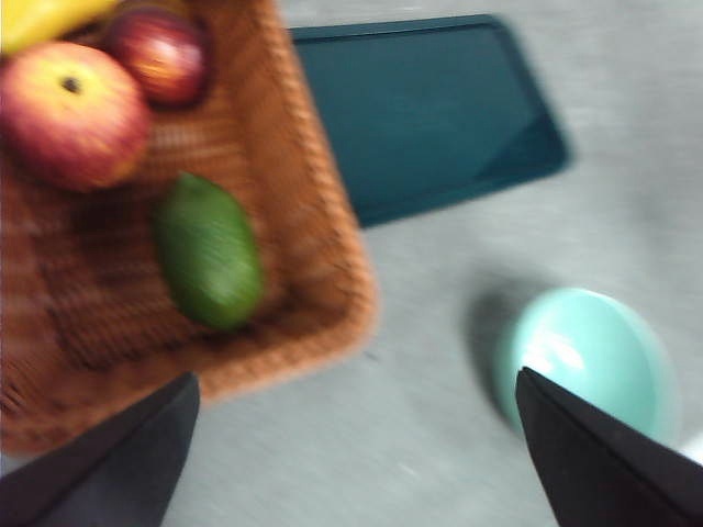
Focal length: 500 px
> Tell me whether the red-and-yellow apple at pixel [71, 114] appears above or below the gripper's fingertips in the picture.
Above.
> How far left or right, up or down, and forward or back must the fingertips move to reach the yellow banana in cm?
Left by 17.2 cm, up by 10.2 cm, forward by 19.5 cm.
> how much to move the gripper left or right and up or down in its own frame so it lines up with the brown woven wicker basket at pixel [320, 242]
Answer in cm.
Left by 2.5 cm, down by 2.0 cm.
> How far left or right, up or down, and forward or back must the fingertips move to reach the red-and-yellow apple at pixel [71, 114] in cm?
Left by 13.7 cm, up by 5.4 cm, forward by 14.2 cm.
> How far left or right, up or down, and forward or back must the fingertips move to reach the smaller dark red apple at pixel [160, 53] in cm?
Left by 11.0 cm, up by 8.3 cm, forward by 19.2 cm.
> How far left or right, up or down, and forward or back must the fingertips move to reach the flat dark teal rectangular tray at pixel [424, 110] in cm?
Right by 5.2 cm, up by 4.6 cm, forward by 32.4 cm.
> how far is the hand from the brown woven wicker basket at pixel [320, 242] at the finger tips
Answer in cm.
18.0 cm.
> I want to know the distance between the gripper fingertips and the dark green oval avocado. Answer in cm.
15.6 cm.
